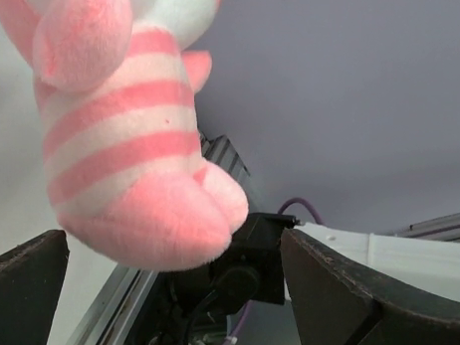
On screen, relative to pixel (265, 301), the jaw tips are higher.
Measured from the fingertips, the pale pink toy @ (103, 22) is 7.8 cm away.
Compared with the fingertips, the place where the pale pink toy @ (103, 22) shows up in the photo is higher.
